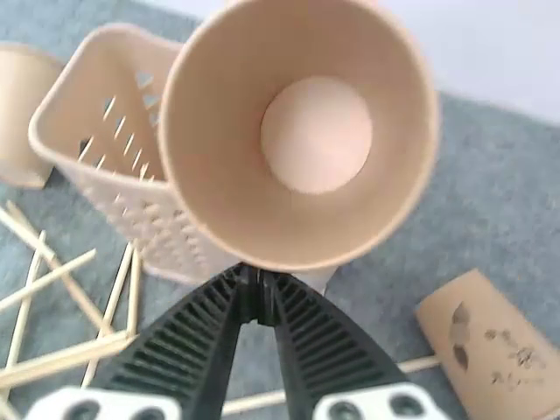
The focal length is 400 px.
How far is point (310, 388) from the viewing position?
83 millimetres

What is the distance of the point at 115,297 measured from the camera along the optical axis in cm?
29.5

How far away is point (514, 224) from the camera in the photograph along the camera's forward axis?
32.9cm

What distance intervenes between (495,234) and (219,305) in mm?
289

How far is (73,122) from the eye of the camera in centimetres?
18.5

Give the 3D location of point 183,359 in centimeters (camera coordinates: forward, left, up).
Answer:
(8.9, 2.1, -3.4)

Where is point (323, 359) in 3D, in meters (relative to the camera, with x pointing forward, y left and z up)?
(0.090, -0.010, -0.035)

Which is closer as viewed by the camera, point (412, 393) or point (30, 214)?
point (412, 393)

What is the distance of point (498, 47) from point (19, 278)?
43.4 cm

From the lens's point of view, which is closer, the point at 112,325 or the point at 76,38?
the point at 112,325

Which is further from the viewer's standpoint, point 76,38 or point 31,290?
point 76,38

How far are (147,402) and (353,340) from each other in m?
0.047

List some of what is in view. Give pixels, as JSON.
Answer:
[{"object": "paper cup", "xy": [303, 139]}]

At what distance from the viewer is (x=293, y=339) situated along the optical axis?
0.318 ft

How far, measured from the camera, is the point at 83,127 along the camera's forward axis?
19.1 cm

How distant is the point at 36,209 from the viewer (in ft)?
1.075

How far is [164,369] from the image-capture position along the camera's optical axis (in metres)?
0.086
